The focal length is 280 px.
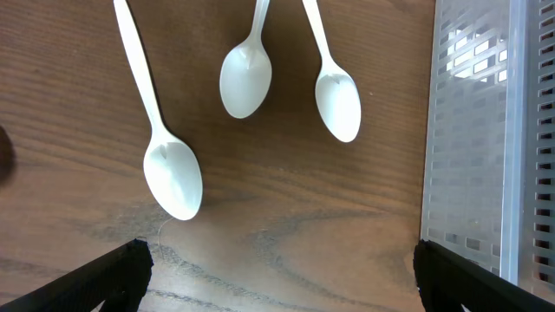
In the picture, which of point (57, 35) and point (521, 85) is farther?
point (57, 35)

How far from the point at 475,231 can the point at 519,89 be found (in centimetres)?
9.1

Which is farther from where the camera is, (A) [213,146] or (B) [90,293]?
(A) [213,146]

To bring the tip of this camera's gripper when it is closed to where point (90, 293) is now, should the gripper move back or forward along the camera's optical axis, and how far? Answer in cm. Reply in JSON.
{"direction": "back", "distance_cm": 2.7}

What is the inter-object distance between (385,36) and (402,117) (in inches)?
2.87

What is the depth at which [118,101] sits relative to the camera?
201 millimetres

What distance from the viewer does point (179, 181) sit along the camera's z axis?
0.200m

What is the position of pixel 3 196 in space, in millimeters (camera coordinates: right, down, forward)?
(-183, 26, 184)

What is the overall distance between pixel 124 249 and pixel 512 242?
19.5cm

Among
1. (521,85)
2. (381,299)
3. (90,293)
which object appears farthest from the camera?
(381,299)

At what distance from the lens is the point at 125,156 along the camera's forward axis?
200 millimetres

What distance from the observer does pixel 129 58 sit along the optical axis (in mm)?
204

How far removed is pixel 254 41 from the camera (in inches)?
8.58

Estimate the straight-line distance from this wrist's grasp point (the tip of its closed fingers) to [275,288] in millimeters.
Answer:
136

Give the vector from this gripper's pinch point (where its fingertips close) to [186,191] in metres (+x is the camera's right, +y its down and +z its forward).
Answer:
(-0.066, -0.008, 0.106)

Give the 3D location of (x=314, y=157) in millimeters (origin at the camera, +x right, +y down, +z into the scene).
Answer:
(27, 1, 226)

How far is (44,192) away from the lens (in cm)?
18.9

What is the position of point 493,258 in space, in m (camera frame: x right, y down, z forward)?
(0.126, 0.060, 0.164)

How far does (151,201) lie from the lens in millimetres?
201

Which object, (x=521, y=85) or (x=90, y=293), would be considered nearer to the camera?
(x=90, y=293)

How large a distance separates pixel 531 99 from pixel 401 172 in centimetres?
9.8

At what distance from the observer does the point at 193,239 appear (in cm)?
20.5

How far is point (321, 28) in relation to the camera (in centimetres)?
23.4

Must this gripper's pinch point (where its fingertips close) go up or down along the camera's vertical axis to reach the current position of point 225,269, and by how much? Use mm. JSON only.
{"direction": "down", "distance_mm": 50}

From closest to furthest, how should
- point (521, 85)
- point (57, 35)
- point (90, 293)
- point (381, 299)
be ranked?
point (90, 293), point (521, 85), point (57, 35), point (381, 299)

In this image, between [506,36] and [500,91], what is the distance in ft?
0.113

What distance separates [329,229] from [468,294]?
159 millimetres
